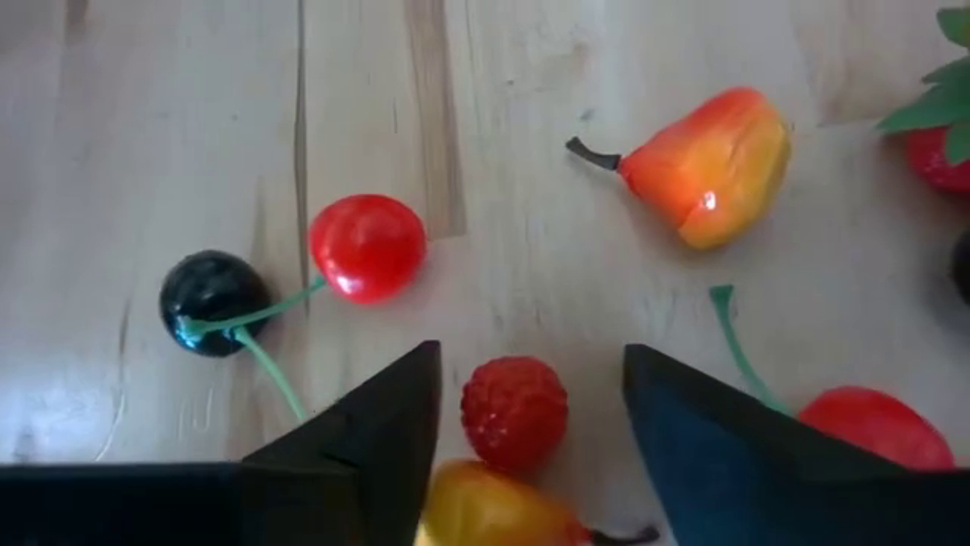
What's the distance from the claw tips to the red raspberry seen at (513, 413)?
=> 1.7cm
